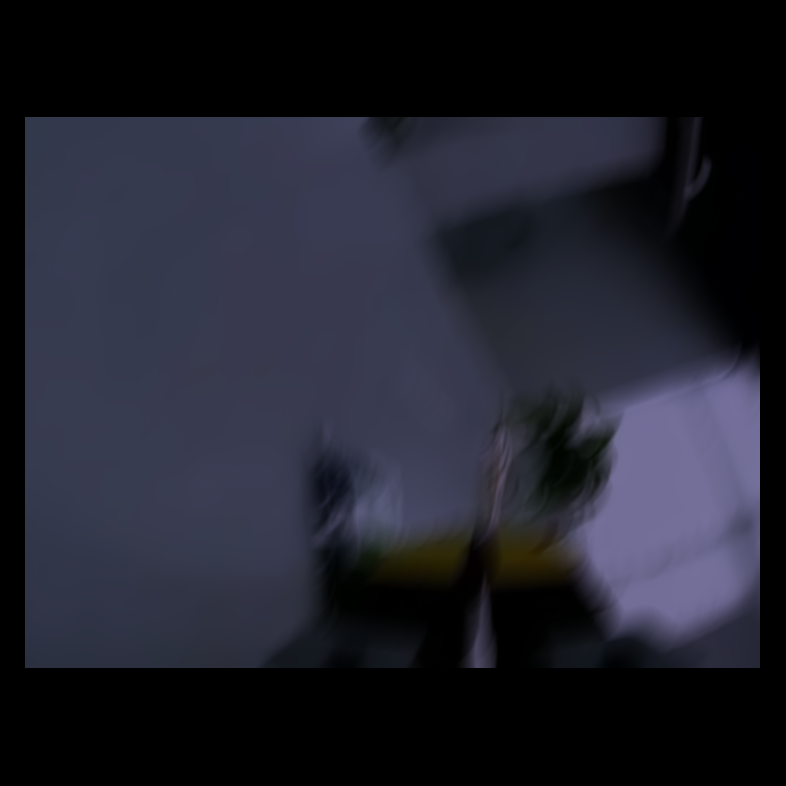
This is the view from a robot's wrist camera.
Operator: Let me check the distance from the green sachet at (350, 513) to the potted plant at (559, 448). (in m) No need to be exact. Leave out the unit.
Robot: 1.0
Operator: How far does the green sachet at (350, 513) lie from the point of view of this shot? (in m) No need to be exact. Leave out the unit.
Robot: 0.3
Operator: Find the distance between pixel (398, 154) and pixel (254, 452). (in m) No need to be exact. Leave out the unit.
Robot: 2.5
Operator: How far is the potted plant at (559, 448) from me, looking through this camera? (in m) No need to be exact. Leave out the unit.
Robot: 1.1
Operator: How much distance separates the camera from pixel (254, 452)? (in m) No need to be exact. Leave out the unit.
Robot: 0.2
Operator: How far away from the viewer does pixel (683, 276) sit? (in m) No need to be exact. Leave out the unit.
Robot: 2.4
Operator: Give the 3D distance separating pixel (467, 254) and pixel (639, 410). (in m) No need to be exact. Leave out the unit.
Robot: 2.0
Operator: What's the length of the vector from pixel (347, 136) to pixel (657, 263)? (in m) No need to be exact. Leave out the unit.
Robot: 3.1
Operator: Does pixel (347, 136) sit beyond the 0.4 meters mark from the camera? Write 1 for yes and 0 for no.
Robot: 1
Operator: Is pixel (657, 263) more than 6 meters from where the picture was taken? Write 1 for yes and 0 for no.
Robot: 0
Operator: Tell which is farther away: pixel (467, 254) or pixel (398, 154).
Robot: pixel (467, 254)
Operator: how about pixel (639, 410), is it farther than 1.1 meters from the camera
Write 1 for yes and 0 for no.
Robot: 1
